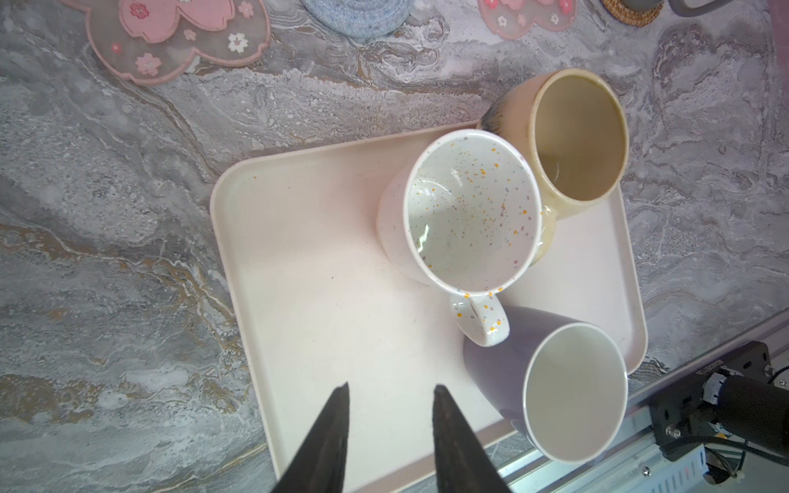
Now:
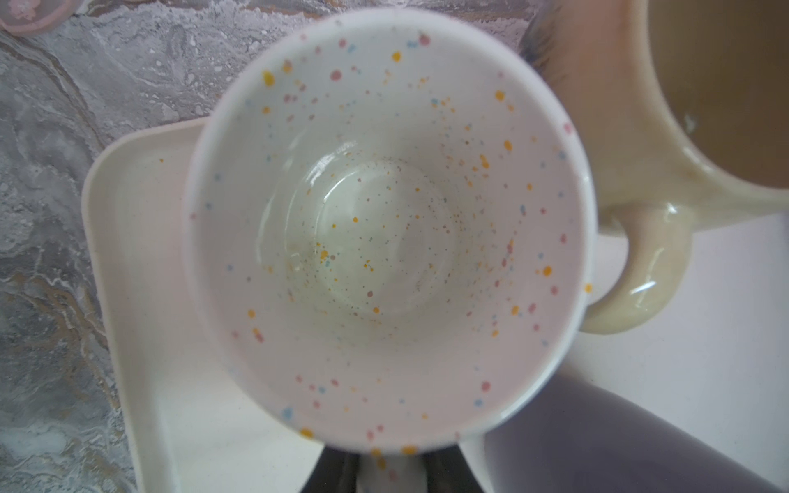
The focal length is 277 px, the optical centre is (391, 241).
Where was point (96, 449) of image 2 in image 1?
[211, 379]
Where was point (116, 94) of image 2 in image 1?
[218, 131]
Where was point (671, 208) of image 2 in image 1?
[547, 209]
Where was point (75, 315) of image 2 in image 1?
[192, 286]
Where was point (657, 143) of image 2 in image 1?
[540, 182]
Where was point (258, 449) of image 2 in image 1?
[326, 367]
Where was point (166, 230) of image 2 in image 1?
[259, 225]
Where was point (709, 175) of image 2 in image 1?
[558, 195]
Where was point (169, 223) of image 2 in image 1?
[261, 220]
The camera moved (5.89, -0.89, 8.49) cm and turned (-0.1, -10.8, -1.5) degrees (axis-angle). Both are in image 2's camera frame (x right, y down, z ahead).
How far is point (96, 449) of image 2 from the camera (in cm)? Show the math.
Match in image 1: (211, 379)
Lens distortion: small, but non-square pixels can throw off triangulation
Depth by eye ≈ 14.6 cm
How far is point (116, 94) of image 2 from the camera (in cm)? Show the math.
Match in image 1: (218, 131)
Lens distortion: small, but non-square pixels can throw off triangulation
Depth by eye ≈ 14.8 cm
